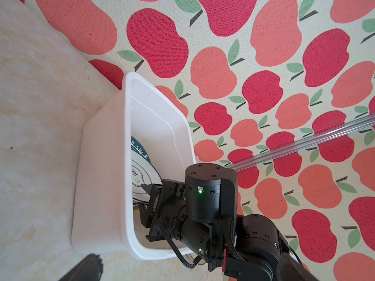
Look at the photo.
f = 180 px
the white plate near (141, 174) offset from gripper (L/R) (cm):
left 12
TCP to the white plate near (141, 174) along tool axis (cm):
35
